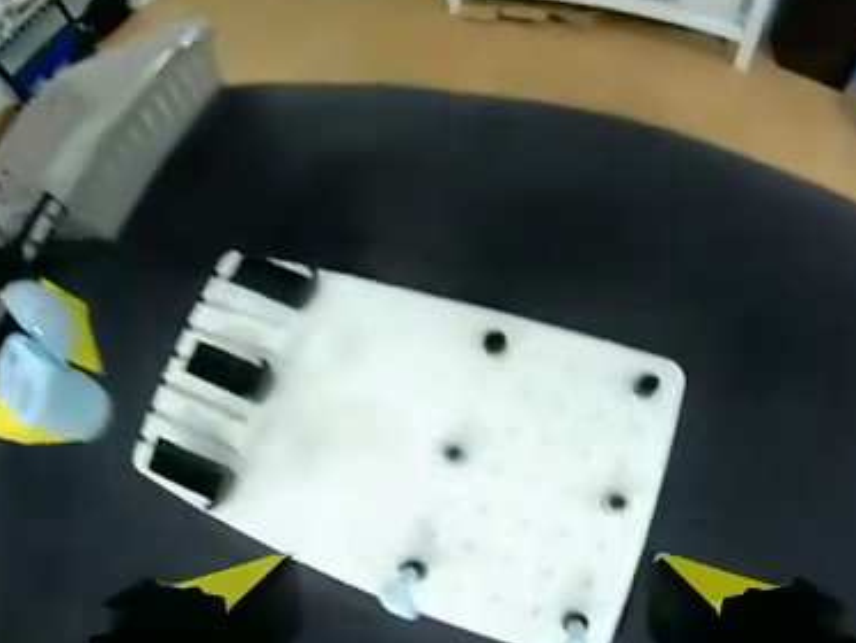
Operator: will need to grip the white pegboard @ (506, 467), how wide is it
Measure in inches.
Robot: 6.2 inches
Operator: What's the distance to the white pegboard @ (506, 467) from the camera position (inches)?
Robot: 9.3 inches
